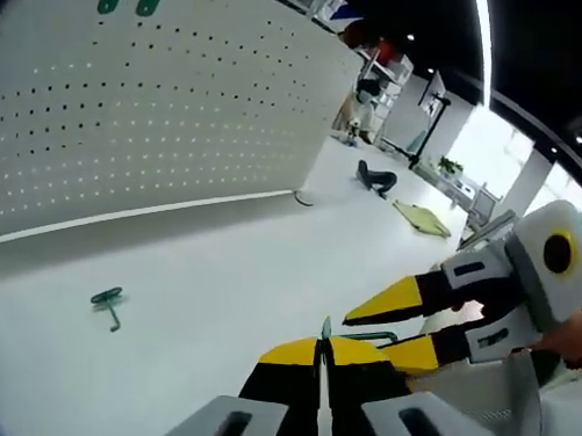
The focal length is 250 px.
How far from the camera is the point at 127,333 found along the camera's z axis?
0.20 meters

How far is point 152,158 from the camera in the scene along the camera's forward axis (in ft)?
1.03

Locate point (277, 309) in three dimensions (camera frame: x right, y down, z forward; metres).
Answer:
(-0.020, 0.122, 0.314)

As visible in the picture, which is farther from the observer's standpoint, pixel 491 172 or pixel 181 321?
pixel 491 172

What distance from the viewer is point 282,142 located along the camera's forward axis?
47.6cm

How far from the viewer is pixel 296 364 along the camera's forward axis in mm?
75

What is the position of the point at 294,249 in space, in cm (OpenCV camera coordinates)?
(0.6, 5.7, 43.4)

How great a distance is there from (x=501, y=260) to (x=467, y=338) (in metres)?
0.07

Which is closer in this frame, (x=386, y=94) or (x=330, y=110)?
(x=330, y=110)

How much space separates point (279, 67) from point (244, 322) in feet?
1.25

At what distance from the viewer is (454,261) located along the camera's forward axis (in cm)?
13.3

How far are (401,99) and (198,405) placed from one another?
6.14 m

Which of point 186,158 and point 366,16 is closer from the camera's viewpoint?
point 186,158

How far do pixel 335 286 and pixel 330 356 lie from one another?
12.61 inches

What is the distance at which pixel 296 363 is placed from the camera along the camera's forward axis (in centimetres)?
7.6

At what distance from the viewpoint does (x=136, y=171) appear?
1.002 feet

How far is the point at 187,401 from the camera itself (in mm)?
172

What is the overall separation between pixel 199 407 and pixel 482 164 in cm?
606.2

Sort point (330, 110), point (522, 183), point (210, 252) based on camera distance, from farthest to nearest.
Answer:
point (522, 183) → point (330, 110) → point (210, 252)

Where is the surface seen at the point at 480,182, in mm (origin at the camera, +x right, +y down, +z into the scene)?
(4183, -830, 4246)

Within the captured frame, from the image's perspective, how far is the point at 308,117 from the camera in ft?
1.56

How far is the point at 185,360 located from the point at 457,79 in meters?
6.23

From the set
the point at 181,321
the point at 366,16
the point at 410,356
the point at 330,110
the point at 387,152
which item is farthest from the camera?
the point at 366,16
